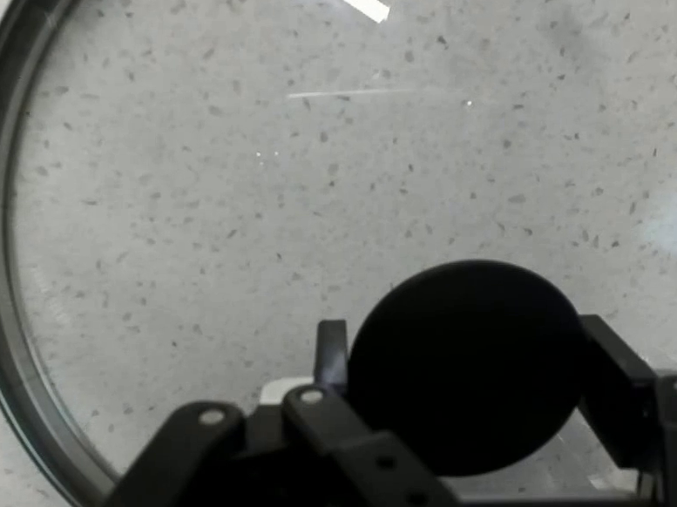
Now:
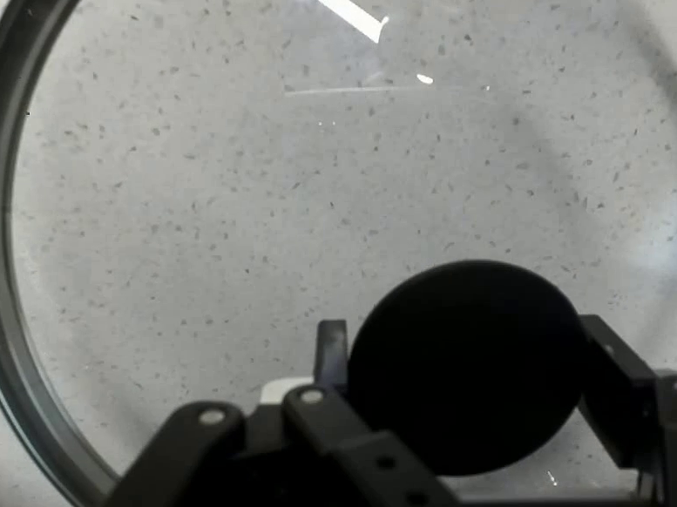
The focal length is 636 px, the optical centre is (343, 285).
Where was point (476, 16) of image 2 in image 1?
[452, 13]
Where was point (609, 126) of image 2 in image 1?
[622, 145]
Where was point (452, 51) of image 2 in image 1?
[425, 57]
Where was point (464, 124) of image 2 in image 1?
[444, 148]
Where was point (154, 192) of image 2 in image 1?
[52, 249]
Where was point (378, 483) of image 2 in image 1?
on the gripper
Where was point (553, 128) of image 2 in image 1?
[554, 150]
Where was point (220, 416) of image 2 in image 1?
on the gripper
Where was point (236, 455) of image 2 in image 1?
on the gripper
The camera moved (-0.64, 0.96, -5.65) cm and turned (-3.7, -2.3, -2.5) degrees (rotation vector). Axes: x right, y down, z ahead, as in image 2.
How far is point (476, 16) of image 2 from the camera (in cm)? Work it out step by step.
Match in image 1: (452, 13)
Lens distortion: small
Without the rotation = (452, 13) rotated by (3.7, 2.3, 2.5) degrees = (495, -34)
Shift in y = -34 - 16 = -50 px
Pixels from centre = -34 - 285 = -319 px
Depth = (focal length × move down - pixels from centre × move ahead) / shift = (636 × 0.96 - (-319) × (-5.65)) / (-50) = (610.56 - 1802.35) / (-50) = -1191.79 / (-50) = 23.8 cm
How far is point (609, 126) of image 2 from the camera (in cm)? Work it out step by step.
Match in image 1: (622, 145)
Lens distortion: small
Without the rotation = (622, 145) rotated by (3.7, 2.3, 2.5) degrees = (665, 112)
Shift in x = 665 - 609 = 56 px
Pixels from centre = 665 - 343 = 322 px
Depth = (focal length × move right - pixels from centre × move ahead) / shift = (636 × (-0.64) - 322 × (-5.65)) / 56 = (-407.04 - (-1819.3)) / 56 = 1412.26 / 56 = 25.2 cm
